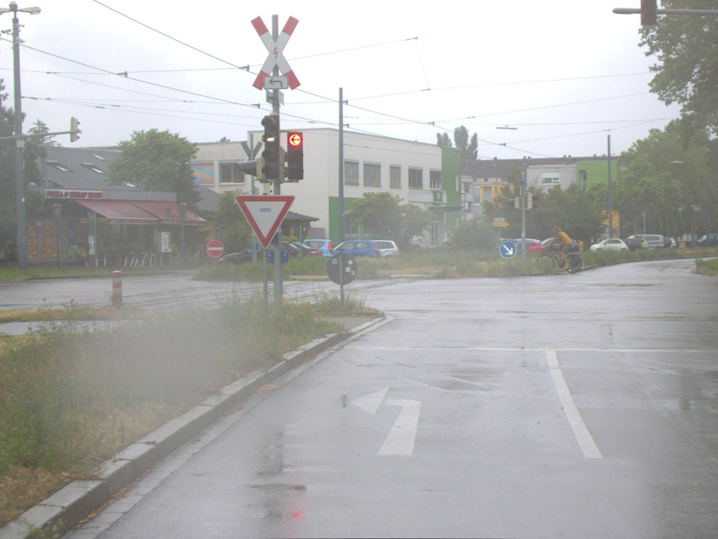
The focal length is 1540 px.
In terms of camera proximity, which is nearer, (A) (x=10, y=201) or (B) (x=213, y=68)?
(B) (x=213, y=68)

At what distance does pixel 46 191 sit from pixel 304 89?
46.9 m

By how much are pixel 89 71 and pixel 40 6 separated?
37.1m

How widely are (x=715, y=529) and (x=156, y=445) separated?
13.3 ft

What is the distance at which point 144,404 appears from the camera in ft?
42.3

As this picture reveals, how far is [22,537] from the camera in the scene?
23.9ft

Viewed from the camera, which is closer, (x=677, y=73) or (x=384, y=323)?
(x=384, y=323)

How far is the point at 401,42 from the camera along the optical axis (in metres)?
20.9

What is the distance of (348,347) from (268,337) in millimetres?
3827

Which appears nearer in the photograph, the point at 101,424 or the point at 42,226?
the point at 101,424

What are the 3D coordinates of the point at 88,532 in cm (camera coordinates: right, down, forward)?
(-141, 136, 805)

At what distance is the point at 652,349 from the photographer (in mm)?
20743

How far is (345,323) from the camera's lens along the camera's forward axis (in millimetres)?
23510

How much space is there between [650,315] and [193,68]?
10026 millimetres

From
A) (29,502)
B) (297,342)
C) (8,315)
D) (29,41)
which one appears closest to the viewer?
(29,502)

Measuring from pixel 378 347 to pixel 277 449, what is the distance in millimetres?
1988

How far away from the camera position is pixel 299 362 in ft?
57.9

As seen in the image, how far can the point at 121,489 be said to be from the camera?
923 centimetres

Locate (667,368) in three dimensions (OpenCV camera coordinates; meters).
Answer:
(3.64, 1.16, 18.06)

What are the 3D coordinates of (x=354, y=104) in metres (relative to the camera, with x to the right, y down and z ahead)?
(-0.08, -2.79, 26.21)

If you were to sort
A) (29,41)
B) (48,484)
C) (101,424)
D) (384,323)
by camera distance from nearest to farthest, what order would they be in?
(48,484) → (101,424) → (384,323) → (29,41)

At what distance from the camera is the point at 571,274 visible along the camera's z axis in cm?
5484

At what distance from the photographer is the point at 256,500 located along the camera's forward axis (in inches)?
838
